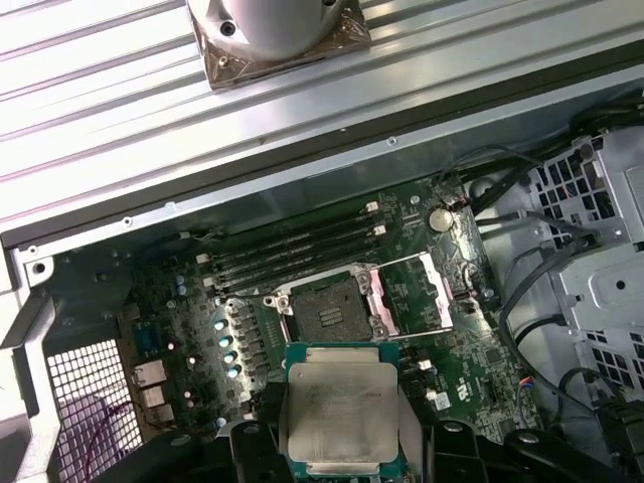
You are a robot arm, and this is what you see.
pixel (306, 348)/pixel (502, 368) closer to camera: Pixel (306, 348)
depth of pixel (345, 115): 375 mm
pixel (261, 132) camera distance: 378 mm
